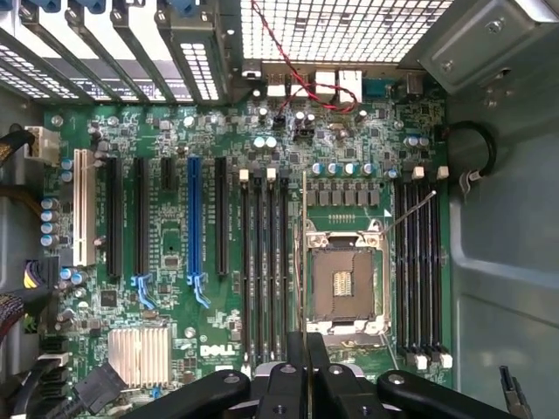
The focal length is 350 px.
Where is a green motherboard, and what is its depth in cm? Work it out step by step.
Pixel: (193, 278)
Edges: (58, 257), (448, 242)
Apparent size = √((448 − 58)² + (257 − 242)²) = 390 px
True size ≈ 31.1 cm
Distance from the camera = focal length × true size / apparent size = 350 × 31.1 / 390 = 27.9 cm
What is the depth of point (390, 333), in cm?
28.0
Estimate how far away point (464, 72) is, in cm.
21.2
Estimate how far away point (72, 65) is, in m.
0.20
